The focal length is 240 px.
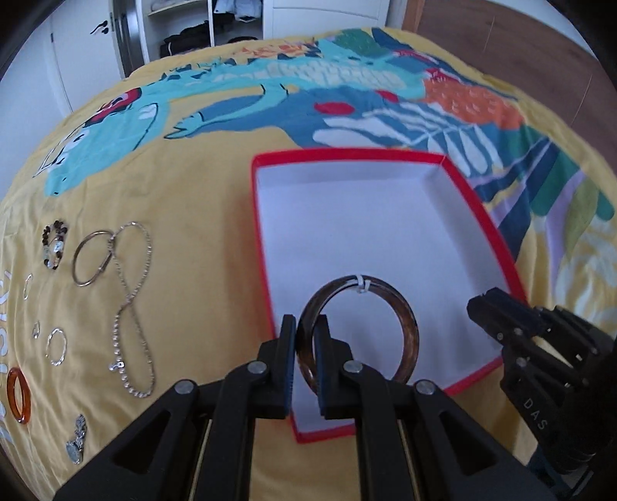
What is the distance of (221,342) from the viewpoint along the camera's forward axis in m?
0.148

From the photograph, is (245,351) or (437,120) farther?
(437,120)

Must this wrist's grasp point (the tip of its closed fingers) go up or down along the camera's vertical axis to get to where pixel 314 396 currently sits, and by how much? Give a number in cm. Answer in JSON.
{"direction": "down", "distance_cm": 5.3}

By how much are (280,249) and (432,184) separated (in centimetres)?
18.4

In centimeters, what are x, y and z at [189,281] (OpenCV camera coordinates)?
(-8.9, 1.6, 16.8)

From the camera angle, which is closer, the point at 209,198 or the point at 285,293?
the point at 285,293

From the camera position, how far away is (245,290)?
0.543 feet

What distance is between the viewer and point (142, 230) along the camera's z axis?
0.189 meters

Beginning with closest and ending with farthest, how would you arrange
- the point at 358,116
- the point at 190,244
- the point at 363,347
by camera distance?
the point at 363,347 < the point at 190,244 < the point at 358,116

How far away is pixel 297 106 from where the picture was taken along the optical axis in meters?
0.303

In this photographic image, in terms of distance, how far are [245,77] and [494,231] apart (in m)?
0.510

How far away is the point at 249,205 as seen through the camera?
201mm

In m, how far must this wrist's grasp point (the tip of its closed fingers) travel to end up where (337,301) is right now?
0.041

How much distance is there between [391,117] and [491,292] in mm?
274

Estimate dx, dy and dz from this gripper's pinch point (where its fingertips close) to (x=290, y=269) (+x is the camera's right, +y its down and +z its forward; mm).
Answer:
(-11, -27, 43)

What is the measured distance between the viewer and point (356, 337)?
0.508ft

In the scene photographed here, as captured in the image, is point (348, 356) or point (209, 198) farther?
point (209, 198)

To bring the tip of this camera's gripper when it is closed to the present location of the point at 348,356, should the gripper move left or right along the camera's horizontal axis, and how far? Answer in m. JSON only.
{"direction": "right", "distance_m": 0.018}

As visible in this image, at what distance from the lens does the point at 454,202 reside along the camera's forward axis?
0.209 m

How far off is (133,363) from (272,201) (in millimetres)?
180

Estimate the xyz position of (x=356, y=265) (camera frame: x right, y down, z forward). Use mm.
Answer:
(40, 4, 180)

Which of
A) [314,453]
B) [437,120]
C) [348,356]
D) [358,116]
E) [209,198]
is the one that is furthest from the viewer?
[437,120]

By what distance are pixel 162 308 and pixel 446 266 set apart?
0.790 ft

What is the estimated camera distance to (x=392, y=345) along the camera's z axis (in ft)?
0.501

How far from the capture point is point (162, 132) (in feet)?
0.897

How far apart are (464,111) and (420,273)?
41.0 cm

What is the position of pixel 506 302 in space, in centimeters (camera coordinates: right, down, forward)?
(14.0, 2.9, 11.8)
